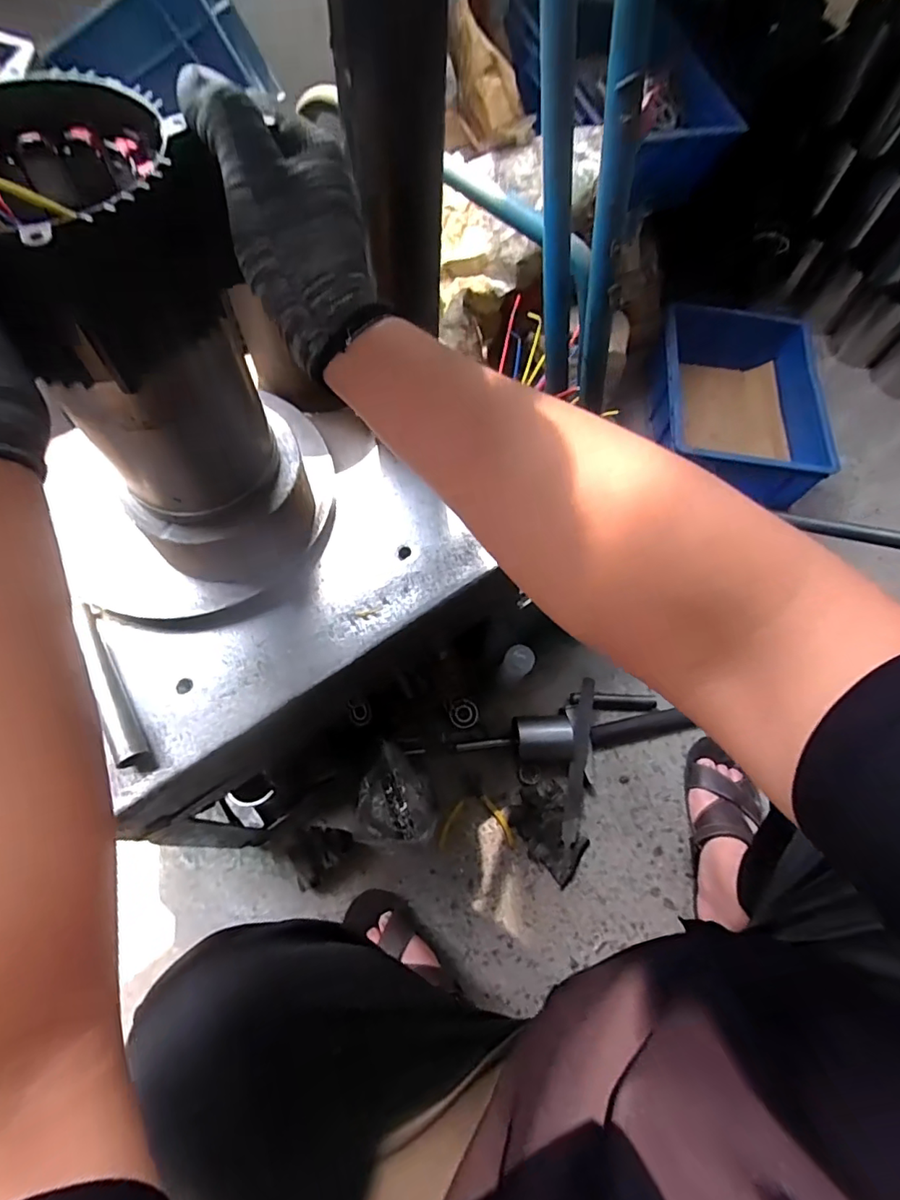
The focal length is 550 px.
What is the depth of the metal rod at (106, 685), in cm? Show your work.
Edges: (80, 604), (134, 766)
Real size ~ 14.1 cm
Apparent size = sqrt((134 - 80)**2 + (766 - 604)**2) = 171 px
Depth = focal length * real size / apparent size = 550 * 14.1 / 171 = 45.4 cm
